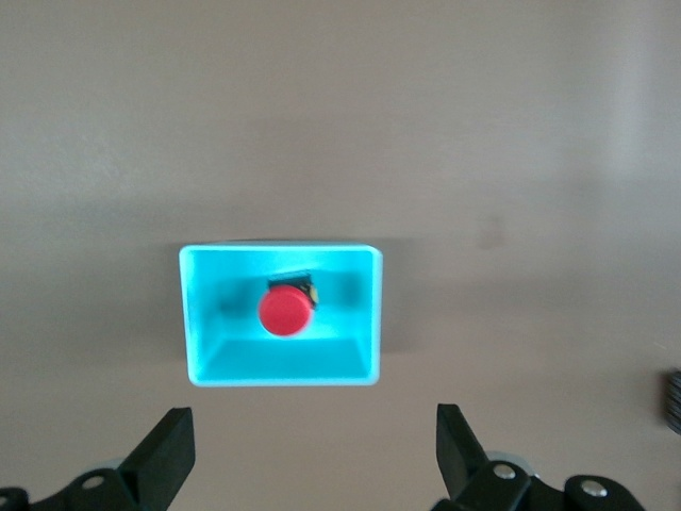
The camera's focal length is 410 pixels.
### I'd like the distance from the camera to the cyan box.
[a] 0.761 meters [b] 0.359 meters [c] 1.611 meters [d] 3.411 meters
b

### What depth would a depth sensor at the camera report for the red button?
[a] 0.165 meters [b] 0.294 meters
b

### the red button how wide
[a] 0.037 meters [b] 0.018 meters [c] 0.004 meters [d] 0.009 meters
a

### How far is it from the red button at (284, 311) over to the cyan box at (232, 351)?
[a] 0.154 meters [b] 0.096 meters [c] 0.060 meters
b

